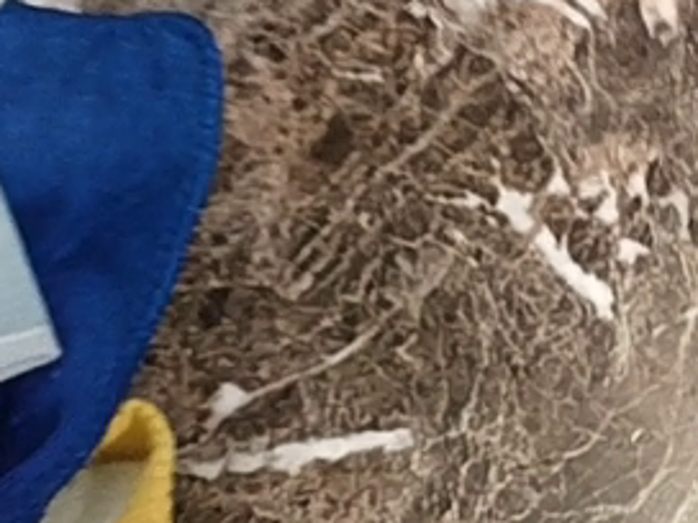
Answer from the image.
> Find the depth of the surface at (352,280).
About 198 mm from the camera.
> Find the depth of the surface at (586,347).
About 198 mm from the camera.
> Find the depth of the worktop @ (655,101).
About 206 mm from the camera.
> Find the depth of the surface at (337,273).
About 199 mm from the camera.
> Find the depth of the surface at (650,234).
About 202 mm from the camera.
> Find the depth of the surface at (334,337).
About 197 mm from the camera.
